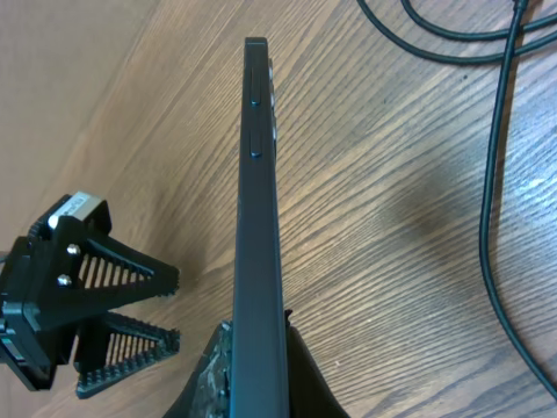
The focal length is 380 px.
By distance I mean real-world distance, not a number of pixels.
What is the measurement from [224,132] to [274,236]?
336 millimetres

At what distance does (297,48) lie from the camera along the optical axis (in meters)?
0.334

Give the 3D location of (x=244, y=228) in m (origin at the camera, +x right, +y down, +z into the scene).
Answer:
(-0.006, 0.004, 0.070)

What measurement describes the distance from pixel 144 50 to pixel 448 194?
0.460 metres

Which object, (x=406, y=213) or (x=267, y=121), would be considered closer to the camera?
(x=267, y=121)

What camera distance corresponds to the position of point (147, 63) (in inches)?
20.07

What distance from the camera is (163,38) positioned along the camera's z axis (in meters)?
0.490

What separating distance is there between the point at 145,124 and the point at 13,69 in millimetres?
216

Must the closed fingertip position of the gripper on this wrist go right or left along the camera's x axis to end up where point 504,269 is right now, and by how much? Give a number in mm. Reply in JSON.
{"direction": "right", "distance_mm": 131}

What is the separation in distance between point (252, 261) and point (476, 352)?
21.2 cm

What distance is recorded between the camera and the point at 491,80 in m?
0.230

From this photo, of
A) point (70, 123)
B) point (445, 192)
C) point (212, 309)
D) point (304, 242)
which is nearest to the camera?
point (445, 192)

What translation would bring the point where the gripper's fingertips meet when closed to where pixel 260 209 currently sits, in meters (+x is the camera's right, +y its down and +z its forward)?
(-0.001, -0.034, -0.022)

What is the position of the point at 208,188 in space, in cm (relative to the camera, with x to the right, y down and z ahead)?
(-7.4, -2.2, 39.8)

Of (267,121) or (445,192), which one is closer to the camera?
(267,121)

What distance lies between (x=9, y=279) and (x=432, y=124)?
272 millimetres

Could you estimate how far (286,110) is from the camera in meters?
0.336

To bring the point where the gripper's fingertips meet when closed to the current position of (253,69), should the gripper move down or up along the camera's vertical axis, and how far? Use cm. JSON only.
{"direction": "up", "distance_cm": 7.6}

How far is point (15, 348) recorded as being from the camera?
0.208 metres

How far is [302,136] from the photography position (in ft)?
1.053

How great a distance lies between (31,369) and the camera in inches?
9.26

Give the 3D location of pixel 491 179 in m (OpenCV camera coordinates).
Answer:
(0.124, -0.017, 0.221)

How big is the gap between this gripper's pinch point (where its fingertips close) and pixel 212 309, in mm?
294

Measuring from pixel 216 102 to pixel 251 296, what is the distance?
0.369 metres

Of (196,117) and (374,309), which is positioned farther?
(196,117)

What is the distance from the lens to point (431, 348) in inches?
9.40

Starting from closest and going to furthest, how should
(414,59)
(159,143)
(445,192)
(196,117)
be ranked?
(445,192) → (414,59) → (196,117) → (159,143)
